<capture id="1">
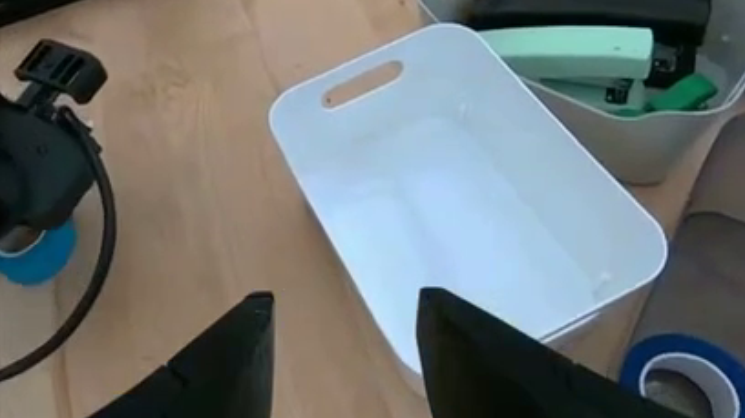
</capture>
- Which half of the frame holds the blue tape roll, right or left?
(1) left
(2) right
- 1
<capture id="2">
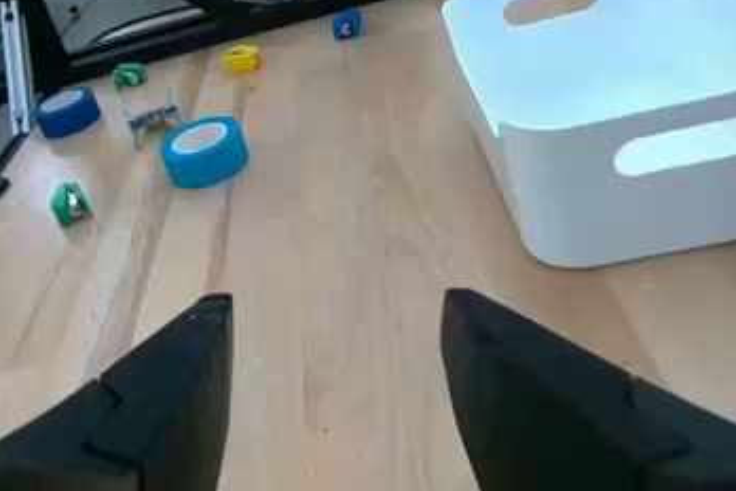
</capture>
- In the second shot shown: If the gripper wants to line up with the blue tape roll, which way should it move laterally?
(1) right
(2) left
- 2
